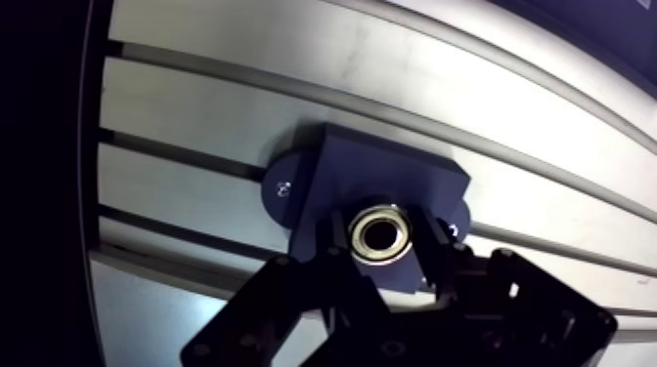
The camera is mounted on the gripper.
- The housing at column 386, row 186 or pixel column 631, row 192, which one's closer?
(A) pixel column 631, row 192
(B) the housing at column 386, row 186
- B
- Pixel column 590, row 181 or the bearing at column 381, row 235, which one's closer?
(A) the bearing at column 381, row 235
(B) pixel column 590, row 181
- A
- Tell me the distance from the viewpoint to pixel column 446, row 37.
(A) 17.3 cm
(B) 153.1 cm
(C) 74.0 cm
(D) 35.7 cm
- A
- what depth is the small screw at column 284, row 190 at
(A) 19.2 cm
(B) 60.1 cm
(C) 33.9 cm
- A
